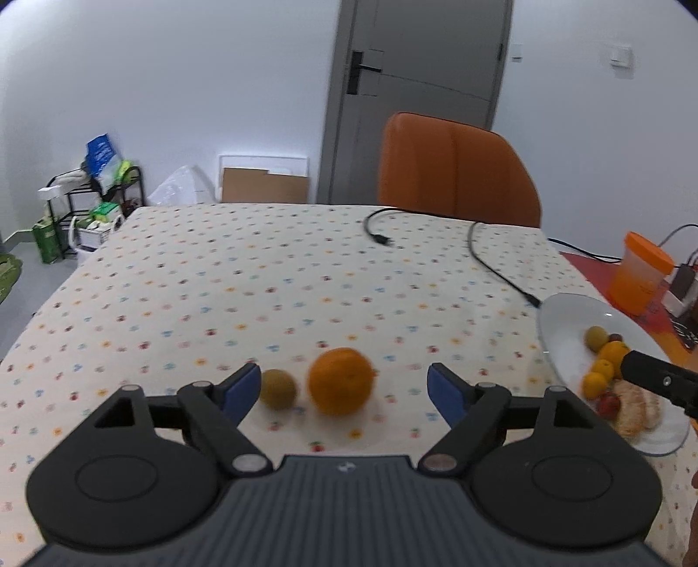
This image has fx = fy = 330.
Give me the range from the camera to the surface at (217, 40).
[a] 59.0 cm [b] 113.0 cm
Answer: b
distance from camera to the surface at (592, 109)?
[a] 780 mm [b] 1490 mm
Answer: a
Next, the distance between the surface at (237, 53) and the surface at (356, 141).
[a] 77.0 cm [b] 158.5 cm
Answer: a
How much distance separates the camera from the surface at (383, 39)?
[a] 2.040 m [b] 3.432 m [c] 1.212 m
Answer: c
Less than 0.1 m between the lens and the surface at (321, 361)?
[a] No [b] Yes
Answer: a
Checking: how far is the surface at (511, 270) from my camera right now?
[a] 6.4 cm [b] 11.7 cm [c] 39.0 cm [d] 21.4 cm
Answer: c
